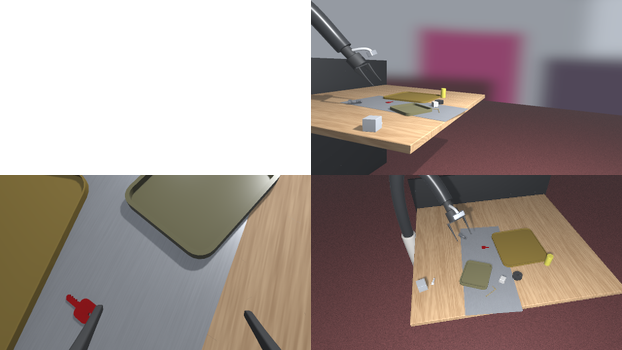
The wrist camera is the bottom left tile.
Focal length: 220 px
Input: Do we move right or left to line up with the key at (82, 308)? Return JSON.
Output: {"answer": "left"}
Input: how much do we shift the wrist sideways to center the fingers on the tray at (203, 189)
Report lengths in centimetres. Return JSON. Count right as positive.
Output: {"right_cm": 4.9}
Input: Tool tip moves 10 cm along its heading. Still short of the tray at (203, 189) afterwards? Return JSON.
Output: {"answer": true}
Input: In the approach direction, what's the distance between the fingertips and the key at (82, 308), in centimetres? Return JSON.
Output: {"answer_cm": 11.3}
